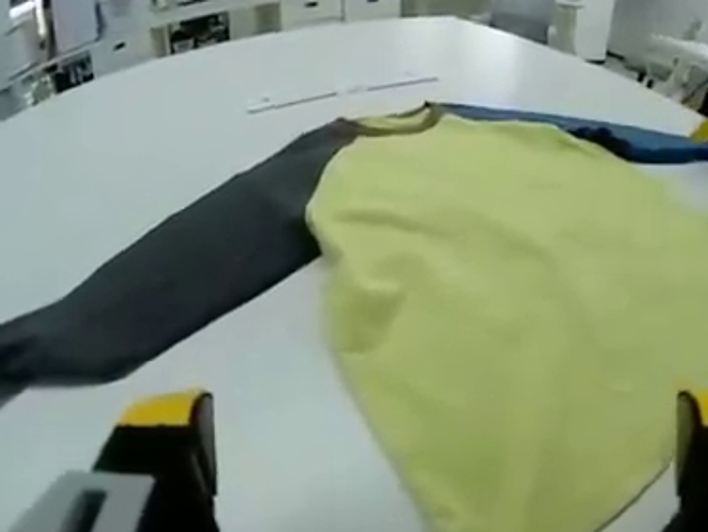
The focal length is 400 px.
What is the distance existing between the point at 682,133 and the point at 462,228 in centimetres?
46.6

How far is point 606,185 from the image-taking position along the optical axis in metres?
0.321

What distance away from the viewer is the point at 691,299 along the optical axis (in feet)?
0.694

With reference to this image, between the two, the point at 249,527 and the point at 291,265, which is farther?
the point at 291,265

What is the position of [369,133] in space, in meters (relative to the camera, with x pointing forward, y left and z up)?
(0.410, -0.013, 0.140)

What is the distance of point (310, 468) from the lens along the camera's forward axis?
0.174 m

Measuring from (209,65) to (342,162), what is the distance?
581mm

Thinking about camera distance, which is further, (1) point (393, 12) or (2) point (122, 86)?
(1) point (393, 12)

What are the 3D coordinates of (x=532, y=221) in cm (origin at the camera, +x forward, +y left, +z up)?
(29.0, -13.9, 3.4)

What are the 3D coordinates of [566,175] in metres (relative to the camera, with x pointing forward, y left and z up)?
(0.337, -0.202, 0.086)

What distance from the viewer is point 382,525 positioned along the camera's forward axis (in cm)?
15.1

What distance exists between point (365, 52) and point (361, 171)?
19.91 inches

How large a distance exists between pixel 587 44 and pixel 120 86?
182.67 inches

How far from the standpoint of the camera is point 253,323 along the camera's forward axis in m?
0.242

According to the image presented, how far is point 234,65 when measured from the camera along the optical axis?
0.716 meters

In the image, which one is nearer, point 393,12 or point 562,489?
point 562,489

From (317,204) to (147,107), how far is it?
477 millimetres

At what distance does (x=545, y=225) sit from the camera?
28.4cm

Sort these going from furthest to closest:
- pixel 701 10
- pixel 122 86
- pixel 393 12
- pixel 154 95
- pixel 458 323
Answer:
1. pixel 701 10
2. pixel 393 12
3. pixel 122 86
4. pixel 154 95
5. pixel 458 323

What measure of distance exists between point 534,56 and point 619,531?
0.882 m

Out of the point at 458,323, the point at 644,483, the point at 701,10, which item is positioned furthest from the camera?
the point at 701,10

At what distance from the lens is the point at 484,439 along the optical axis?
0.569 ft

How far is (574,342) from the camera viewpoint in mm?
206
